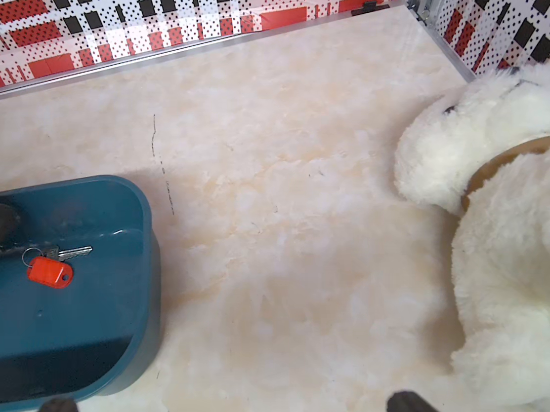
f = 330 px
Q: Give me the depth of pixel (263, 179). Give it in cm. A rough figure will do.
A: about 35 centimeters
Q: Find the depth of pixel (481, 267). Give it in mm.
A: about 249 millimeters
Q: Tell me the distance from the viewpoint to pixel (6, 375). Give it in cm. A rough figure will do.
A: about 24 centimeters
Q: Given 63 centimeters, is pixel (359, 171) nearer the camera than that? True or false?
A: true
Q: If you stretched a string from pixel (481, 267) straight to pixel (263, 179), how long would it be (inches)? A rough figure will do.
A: about 8 inches
